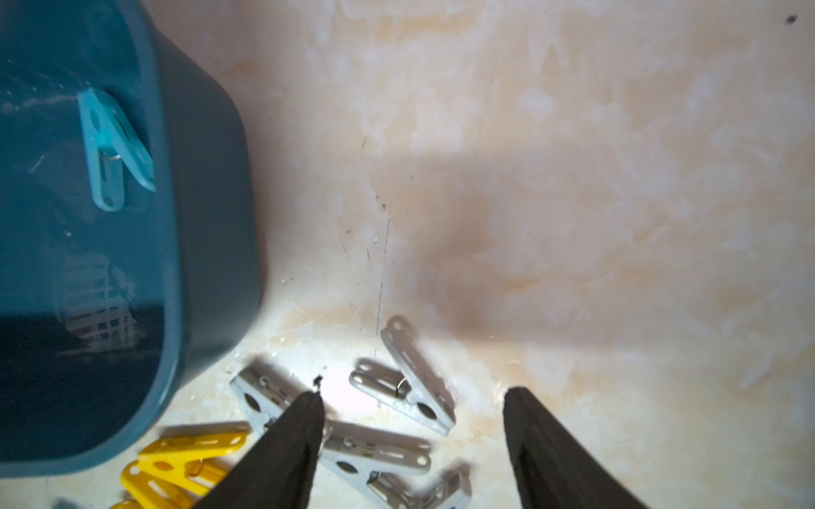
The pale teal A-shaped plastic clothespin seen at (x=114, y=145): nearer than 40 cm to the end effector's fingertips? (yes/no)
Yes.
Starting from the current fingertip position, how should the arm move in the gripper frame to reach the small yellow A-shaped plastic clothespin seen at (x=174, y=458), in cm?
left: 12.4, down: 7.0, forward: 2.5
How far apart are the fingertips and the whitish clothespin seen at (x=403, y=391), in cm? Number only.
6.0
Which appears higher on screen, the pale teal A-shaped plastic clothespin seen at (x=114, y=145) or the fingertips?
The pale teal A-shaped plastic clothespin seen at (x=114, y=145).
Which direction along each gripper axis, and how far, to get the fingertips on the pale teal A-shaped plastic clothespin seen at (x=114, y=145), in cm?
left: 15.1, up: 6.8, forward: 8.9
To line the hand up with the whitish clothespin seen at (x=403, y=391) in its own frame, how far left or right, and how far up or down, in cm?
left: 0.3, down: 4.2
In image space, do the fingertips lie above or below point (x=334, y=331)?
Below.
